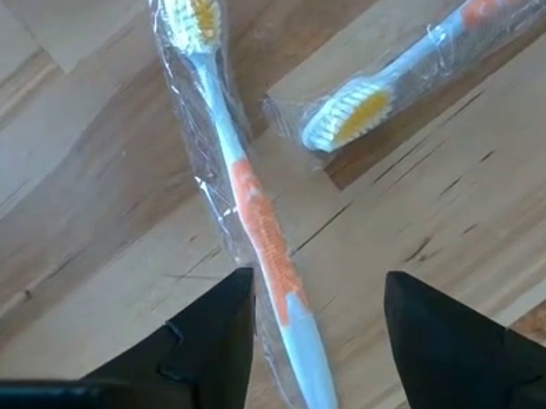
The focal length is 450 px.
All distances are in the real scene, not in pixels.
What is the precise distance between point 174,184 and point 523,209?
13.5cm

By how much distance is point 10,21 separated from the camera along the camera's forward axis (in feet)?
0.47

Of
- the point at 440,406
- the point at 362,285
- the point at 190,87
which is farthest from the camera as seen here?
the point at 362,285

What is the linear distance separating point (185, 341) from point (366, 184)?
11.3cm

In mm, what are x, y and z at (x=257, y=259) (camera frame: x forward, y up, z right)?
(163, -20, -6)

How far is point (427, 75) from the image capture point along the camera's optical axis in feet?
0.53

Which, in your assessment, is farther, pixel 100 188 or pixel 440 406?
pixel 100 188

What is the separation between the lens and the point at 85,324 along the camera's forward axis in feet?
0.54

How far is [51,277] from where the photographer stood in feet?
0.52

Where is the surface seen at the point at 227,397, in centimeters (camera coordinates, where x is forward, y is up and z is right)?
(7.7, -3.4, -0.8)

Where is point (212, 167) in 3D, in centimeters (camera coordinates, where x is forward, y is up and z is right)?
(15.8, 1.3, -2.1)

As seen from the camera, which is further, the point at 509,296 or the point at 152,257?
the point at 509,296

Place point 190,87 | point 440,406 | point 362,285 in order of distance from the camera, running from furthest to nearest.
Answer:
point 362,285
point 190,87
point 440,406

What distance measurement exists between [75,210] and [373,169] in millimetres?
107

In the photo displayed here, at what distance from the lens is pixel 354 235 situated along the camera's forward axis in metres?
0.17

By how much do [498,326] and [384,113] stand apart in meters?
0.10

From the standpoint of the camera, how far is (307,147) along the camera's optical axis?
0.522ft

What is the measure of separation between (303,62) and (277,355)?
111 mm

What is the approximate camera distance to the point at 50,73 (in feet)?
0.48

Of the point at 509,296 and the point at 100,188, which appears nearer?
the point at 100,188

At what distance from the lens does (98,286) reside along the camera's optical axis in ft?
0.53

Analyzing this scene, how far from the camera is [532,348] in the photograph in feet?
0.21

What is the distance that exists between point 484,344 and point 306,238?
10.4cm
